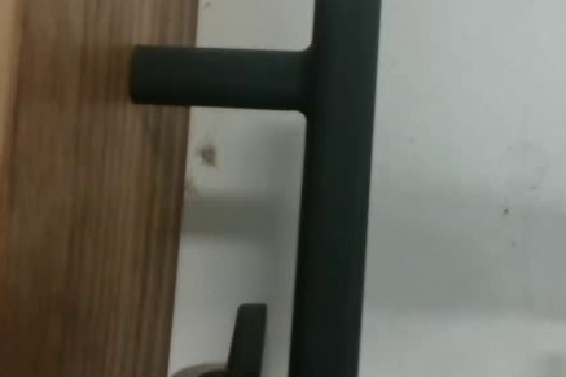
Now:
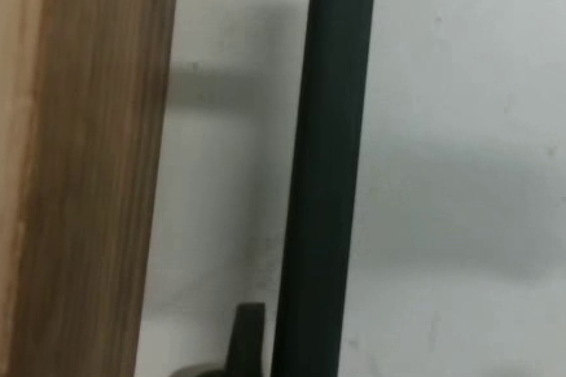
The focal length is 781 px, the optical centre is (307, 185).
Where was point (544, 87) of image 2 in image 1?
out of view
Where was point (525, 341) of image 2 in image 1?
out of view
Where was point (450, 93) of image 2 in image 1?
out of view
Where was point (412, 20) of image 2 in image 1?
out of view
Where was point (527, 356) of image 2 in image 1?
out of view
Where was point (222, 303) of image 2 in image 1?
out of view
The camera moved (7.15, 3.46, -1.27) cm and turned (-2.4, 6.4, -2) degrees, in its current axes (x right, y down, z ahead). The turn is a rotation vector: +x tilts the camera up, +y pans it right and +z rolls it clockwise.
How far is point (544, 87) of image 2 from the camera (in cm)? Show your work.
Same point in image 1: out of view, so can't triangulate
Depth ≈ 25.5 cm
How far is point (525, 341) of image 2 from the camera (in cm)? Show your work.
Same point in image 1: out of view, so can't triangulate
Depth ≈ 25.0 cm
